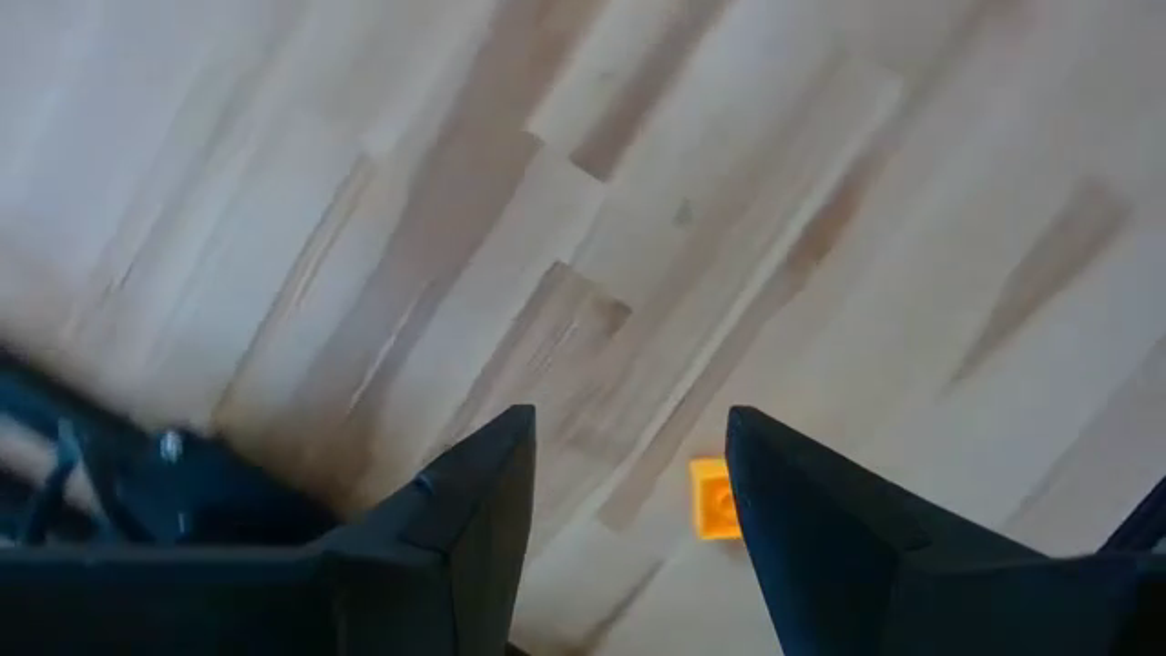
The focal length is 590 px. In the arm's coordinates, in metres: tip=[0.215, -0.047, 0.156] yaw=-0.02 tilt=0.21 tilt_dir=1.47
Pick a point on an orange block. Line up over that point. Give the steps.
Orange block: pixel (715, 509)
Where the gripper would land: (603, 322)
Offset right in the image ≈ 0.051 m
Offset up in the image ≈ -0.086 m
Image right, in the arm's axes = (cos(yaw), sin(yaw)) = (cos(-0.02), sin(-0.02)) = (1.000, -0.020)
Image up, in the arm's axes = (-sin(yaw), cos(yaw)) = (0.020, 1.000)
Move = offset right × image right + offset up × image up = 0.051 × (1.000, -0.020) + (-0.086) × (0.020, 1.000) = (0.049, -0.087) m
Goal = tip + move = (0.215, -0.047) + (0.049, -0.087) = (0.264, -0.134) m
Distance to move = √(0.049² + (-0.087)²) = 0.100 m
Lined up already (within 0.02 m)? 0.100 ≥ 0.02, so no
